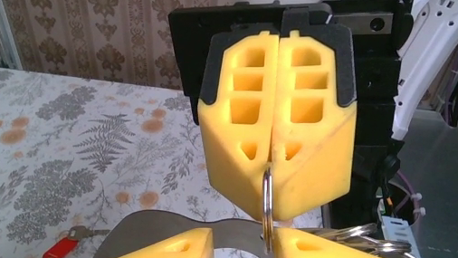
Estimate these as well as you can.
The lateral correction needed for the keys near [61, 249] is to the left.
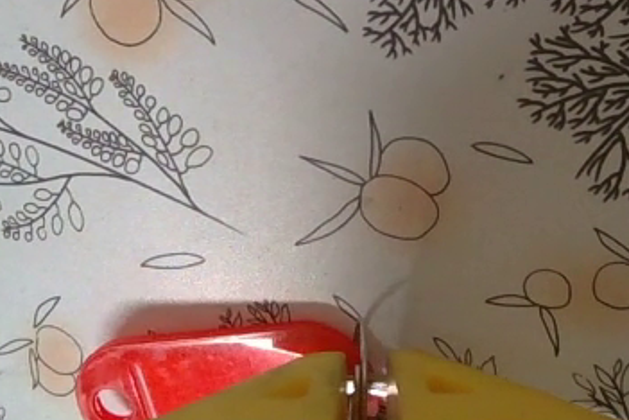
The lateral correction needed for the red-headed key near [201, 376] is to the left.
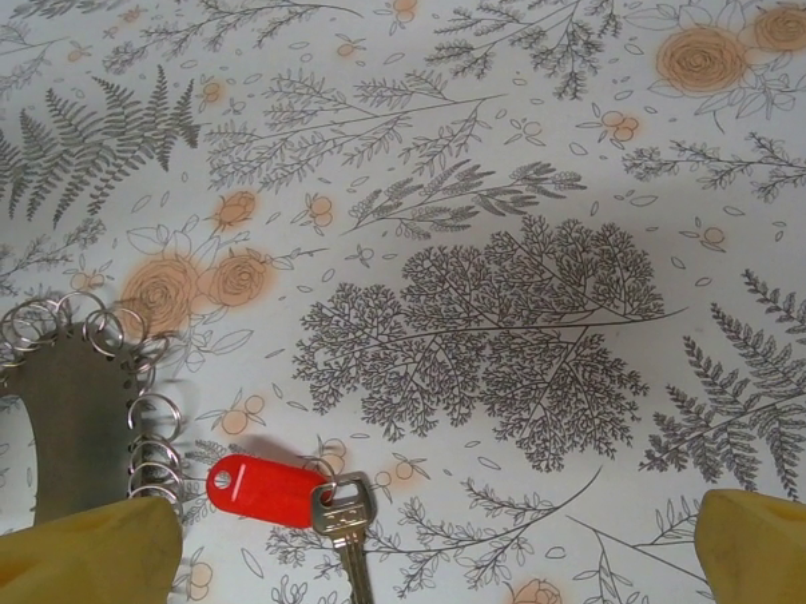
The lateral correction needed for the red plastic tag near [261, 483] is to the left.
